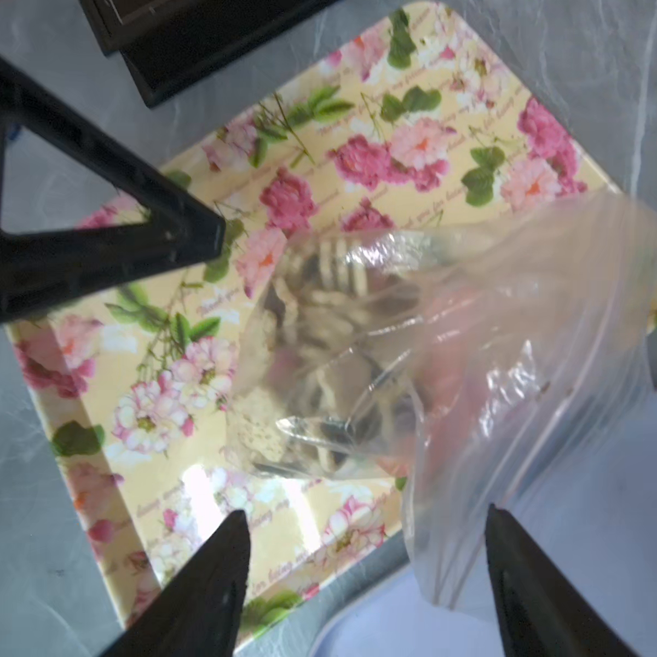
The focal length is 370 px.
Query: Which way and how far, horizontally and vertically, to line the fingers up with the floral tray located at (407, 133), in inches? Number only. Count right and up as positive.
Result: (0.8, 3.3)
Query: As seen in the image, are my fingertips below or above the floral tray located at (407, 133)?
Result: below
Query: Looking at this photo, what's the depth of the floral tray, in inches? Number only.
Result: 8.3
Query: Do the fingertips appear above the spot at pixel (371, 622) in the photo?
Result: yes
